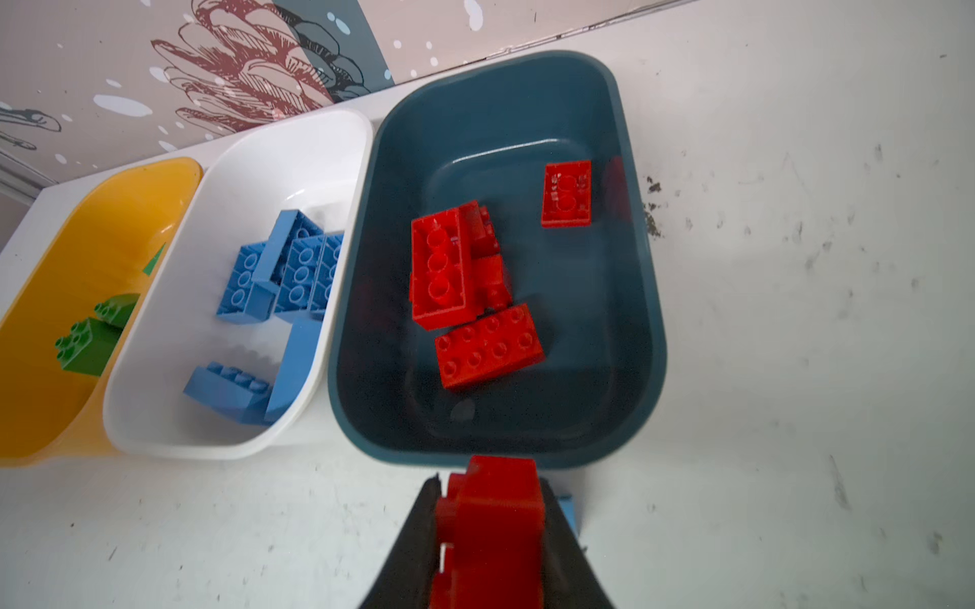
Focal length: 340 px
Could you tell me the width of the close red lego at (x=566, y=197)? Probably around 3.2 cm.
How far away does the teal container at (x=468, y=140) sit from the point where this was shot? The depth is 28.4 cm.
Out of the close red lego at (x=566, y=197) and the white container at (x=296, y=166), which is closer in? Should be the close red lego.
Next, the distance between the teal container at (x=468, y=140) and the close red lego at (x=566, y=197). Somewhere around 10.4 cm.
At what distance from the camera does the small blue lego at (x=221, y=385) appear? It's roughly 23.5 cm from the lens.
